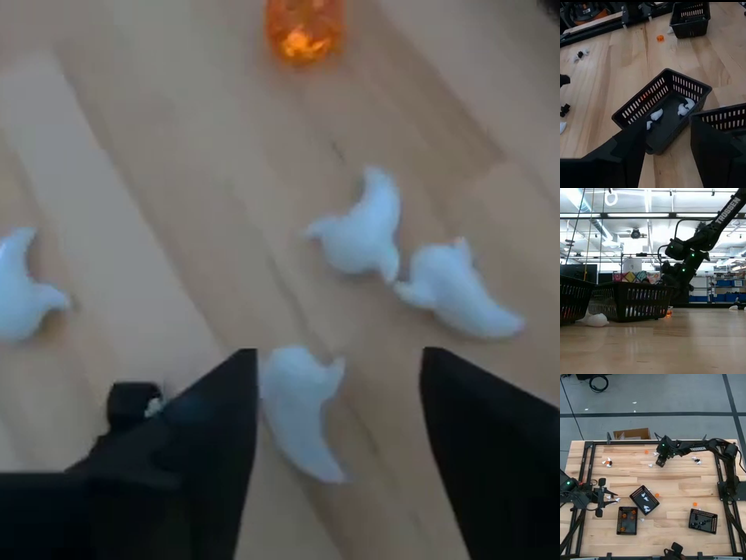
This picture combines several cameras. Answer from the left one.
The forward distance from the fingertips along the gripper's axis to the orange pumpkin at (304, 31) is 0.075 metres.
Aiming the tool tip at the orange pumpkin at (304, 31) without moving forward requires 0.007 metres to the left and 0.073 metres up.
